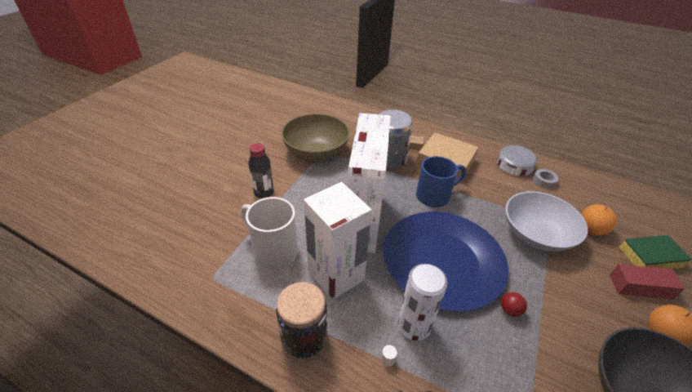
What distance is the point at (304, 247) from the camera at, in m? No need to be exact.
0.74
What distance is the bowl @ (545, 221) from the camera at, in m? No need to be exact.
0.80
What distance is the point at (565, 175) from the camera at, in m? No need to be exact.
0.92
What distance is the box @ (370, 167) from the camera at, in m? No need to be exact.
0.60
